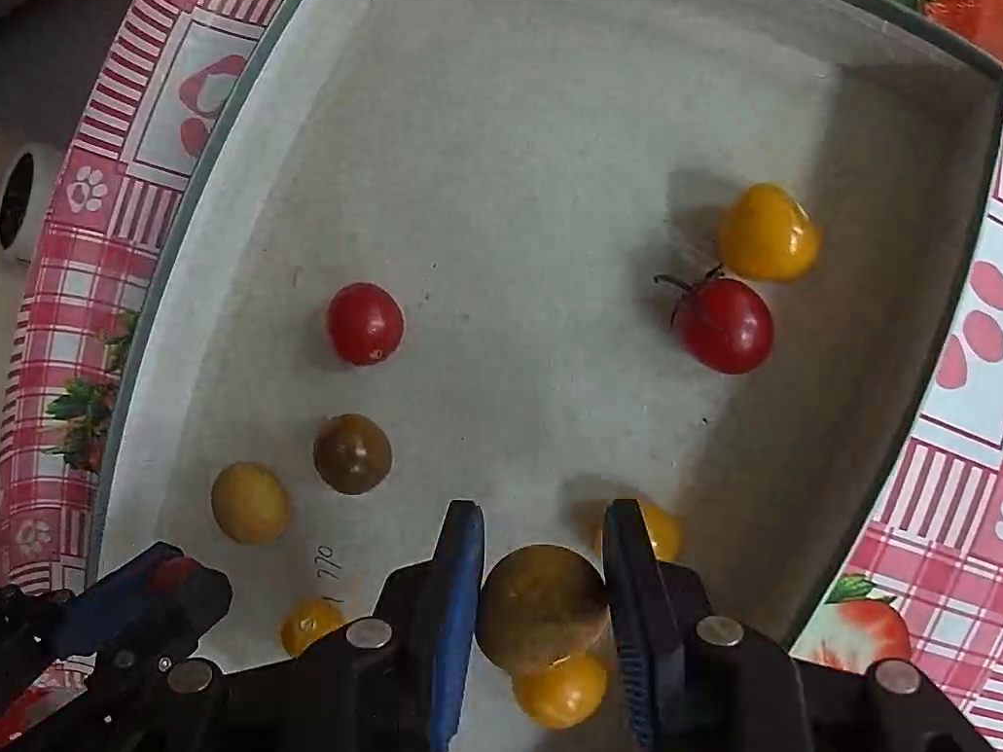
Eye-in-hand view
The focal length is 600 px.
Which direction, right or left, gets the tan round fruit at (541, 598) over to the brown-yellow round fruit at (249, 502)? left
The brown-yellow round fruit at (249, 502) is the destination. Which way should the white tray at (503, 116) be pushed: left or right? left
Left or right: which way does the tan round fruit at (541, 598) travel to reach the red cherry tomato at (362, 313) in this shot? left
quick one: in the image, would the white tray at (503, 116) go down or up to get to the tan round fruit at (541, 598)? down
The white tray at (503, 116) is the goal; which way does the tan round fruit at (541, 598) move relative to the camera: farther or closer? farther
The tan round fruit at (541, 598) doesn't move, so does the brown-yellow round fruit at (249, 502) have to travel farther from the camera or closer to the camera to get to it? closer
